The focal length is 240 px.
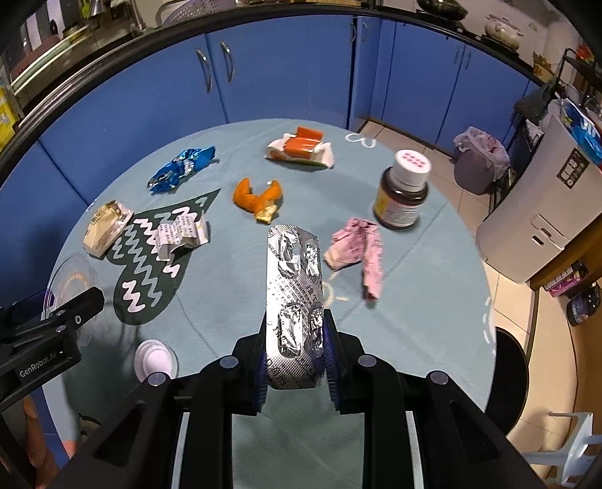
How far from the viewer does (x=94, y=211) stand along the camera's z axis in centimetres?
26.2

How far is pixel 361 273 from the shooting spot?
192mm

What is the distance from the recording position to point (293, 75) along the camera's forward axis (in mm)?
611

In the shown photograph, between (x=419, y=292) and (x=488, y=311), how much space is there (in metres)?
0.08

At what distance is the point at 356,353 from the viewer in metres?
0.08

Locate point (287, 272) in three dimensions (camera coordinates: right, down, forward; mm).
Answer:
(-6, 12, 102)

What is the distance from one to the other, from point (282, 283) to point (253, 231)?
128mm

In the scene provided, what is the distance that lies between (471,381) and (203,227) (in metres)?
0.28

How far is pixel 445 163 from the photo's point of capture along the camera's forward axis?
119.3cm

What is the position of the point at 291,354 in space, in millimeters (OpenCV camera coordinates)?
(-4, 45, 90)

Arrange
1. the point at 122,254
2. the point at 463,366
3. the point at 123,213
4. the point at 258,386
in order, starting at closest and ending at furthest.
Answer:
the point at 258,386, the point at 463,366, the point at 122,254, the point at 123,213

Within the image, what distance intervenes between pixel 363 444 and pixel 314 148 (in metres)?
0.27

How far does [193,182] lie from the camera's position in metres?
0.26

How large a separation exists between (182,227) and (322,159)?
16.4 cm

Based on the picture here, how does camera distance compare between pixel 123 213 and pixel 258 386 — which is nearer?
pixel 258 386

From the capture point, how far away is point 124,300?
18.4 centimetres

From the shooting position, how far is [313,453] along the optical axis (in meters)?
0.12

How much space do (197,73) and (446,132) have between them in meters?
1.33

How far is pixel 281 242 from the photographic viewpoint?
0.348 ft

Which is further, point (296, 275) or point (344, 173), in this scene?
point (344, 173)

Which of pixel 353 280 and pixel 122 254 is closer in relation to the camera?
pixel 353 280

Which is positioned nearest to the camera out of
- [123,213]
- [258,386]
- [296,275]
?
[258,386]

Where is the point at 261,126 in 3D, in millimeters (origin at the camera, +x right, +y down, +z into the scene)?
(-58, -178, 327)
